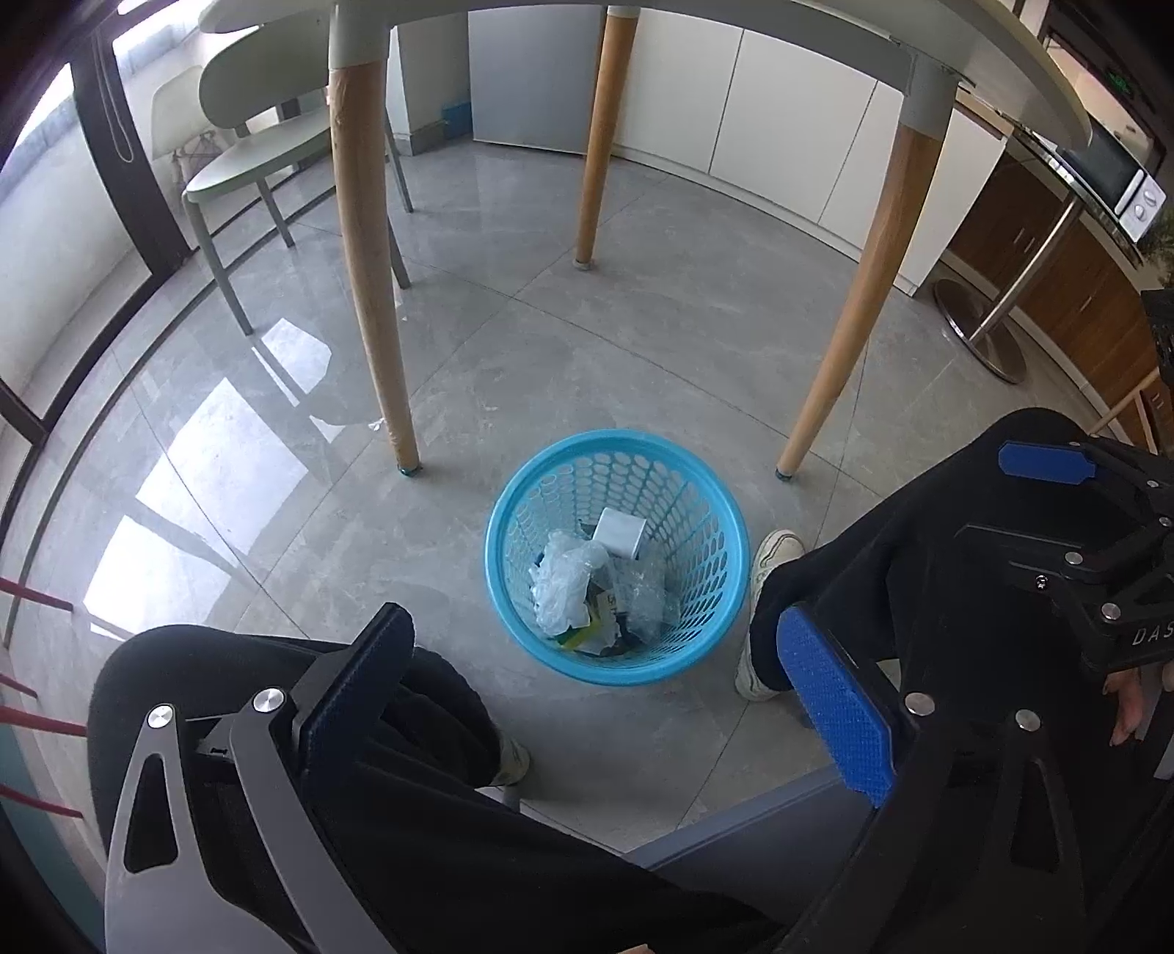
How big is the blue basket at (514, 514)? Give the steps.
True size ≈ 26.6 cm
Opposite edges: (483, 558), (749, 558)
Apparent size = 749 − 483 = 266 px
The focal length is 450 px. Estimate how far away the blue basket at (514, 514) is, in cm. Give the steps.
Depth = focal length × true size ÷ apparent size = 450 × 26.6 ÷ 266 = 45.0 cm
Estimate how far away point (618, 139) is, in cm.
122.1
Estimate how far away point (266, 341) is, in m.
0.843
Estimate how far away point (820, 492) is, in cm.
76.8
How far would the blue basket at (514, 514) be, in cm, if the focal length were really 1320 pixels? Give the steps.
Depth = focal length × true size ÷ apparent size = 1320 × 26.6 ÷ 266 = 132.0 cm
